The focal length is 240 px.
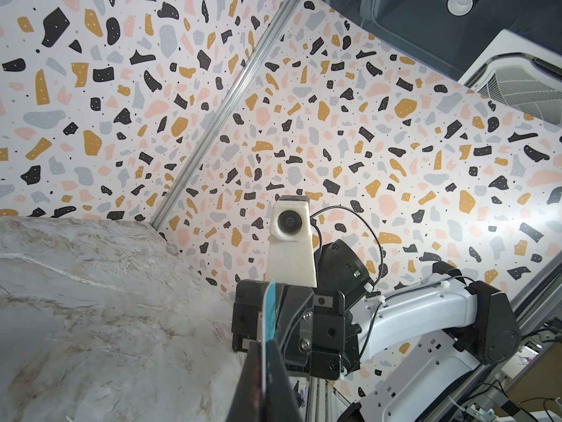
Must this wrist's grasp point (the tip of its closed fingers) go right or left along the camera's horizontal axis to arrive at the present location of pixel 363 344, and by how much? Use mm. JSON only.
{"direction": "right", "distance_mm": 114}

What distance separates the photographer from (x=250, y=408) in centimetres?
6.1

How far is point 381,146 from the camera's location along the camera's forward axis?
30.79 inches

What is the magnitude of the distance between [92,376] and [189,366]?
167 millimetres

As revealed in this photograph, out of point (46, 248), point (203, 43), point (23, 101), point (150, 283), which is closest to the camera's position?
point (23, 101)

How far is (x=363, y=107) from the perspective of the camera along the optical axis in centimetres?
79.9

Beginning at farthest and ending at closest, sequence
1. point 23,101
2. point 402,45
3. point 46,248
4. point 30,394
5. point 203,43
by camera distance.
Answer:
1. point 402,45
2. point 203,43
3. point 46,248
4. point 23,101
5. point 30,394

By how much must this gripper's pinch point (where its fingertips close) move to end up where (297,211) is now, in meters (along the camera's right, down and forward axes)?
(0.022, -0.054, 0.119)

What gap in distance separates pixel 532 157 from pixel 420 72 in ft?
1.223

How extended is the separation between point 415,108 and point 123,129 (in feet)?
2.727

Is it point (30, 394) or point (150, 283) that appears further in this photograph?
point (150, 283)

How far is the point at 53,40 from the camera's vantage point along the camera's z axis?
385 mm

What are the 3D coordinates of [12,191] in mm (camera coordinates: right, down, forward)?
(-535, -37, 432)

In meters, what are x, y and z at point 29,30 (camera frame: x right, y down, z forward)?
(-0.397, -0.267, 0.357)

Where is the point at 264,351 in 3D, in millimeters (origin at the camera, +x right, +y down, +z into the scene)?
(-6, 48, 84)

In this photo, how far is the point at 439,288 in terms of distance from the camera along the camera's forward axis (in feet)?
1.181

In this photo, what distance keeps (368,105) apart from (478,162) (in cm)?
34.7

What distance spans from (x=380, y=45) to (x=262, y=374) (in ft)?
3.152

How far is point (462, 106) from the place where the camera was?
75.7 centimetres

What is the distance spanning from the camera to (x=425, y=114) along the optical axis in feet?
2.529

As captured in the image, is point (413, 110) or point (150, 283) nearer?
point (150, 283)

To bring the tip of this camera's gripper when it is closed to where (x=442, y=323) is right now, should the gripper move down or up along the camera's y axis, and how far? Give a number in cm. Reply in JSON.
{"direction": "down", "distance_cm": 9.1}

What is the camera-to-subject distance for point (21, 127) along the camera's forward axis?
1.313 feet

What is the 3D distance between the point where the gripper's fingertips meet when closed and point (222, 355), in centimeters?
51.1

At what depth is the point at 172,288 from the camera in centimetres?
59.4

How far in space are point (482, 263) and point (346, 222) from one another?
1.248ft

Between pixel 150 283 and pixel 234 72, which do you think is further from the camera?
pixel 234 72
